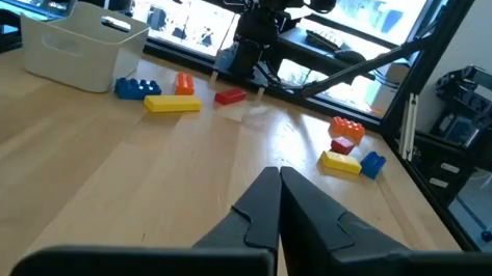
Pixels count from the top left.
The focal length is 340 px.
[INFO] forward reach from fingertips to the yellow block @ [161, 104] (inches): 16
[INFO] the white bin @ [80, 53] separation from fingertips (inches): 17
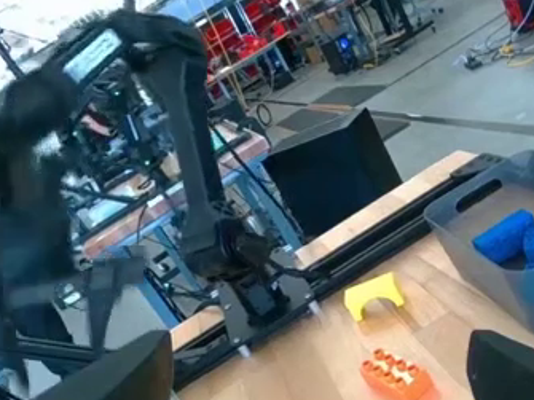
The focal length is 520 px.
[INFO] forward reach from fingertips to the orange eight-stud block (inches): 12
